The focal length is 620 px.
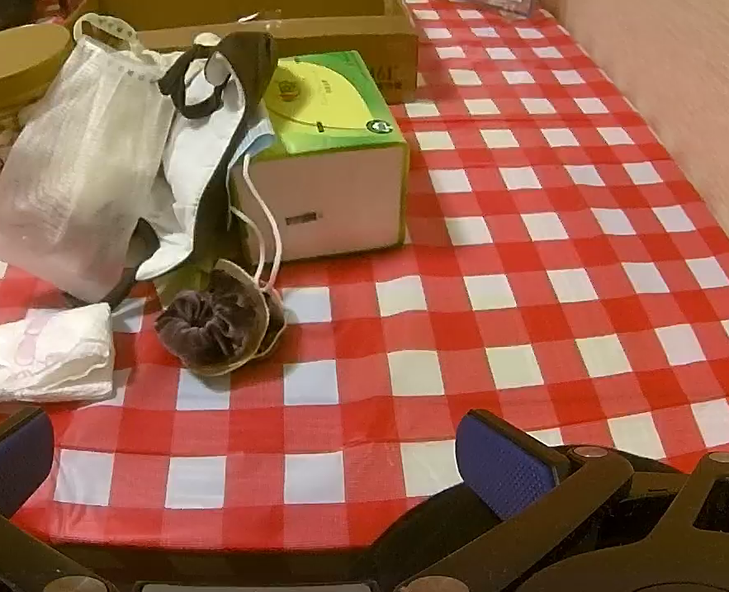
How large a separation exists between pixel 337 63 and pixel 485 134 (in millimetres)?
151

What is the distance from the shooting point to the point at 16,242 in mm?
317

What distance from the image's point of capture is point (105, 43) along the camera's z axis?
339mm

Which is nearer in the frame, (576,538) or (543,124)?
(576,538)

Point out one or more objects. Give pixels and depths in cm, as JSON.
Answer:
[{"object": "cardboard box", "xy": [257, 13], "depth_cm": 63.9}, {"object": "dark scrunchie", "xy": [219, 321], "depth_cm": 30.0}]

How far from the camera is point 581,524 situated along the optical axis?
3.15 inches

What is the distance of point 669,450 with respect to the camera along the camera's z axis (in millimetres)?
285

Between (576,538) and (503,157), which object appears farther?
(503,157)

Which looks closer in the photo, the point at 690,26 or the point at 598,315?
the point at 598,315

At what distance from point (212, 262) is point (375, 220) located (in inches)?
3.89

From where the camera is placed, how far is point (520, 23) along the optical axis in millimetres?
658

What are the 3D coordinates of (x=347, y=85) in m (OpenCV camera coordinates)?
(-0.008, -0.129, 0.366)

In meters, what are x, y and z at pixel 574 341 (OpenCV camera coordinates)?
(0.119, 0.026, 0.336)

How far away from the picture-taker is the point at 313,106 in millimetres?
344

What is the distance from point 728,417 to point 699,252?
0.14 m

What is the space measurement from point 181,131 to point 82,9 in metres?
0.35

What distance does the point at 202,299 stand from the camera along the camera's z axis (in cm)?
31.5

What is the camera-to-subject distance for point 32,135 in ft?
1.03
